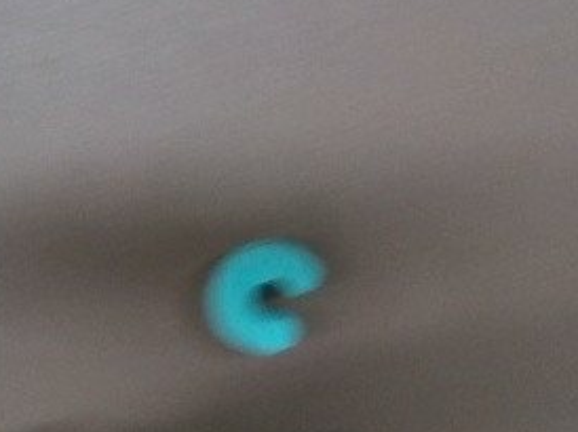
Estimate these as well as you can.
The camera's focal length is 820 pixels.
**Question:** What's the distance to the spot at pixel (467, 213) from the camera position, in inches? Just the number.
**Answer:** 8.0

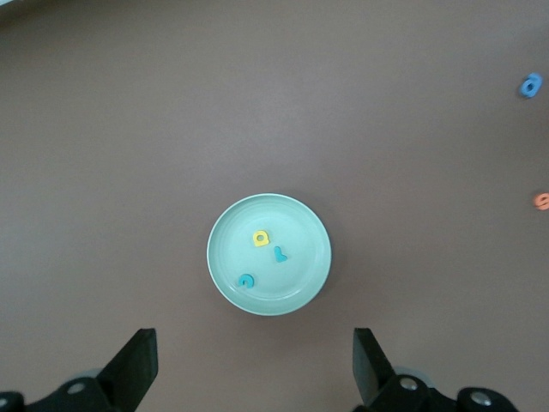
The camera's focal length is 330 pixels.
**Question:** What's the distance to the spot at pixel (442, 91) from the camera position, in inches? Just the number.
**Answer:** 20.6

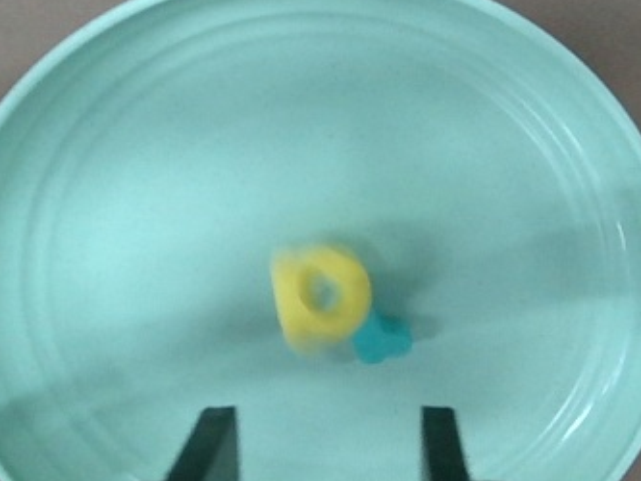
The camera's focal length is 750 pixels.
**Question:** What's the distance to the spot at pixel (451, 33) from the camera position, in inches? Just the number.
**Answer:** 7.2

